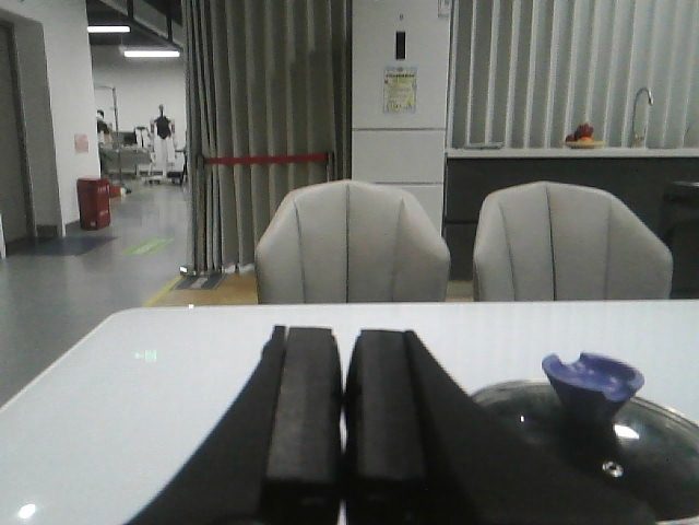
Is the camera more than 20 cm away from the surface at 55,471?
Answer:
Yes
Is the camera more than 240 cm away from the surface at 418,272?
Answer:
No
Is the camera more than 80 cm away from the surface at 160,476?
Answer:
No
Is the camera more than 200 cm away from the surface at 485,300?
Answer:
No
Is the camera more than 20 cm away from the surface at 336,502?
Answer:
No
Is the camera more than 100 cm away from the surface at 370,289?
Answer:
Yes
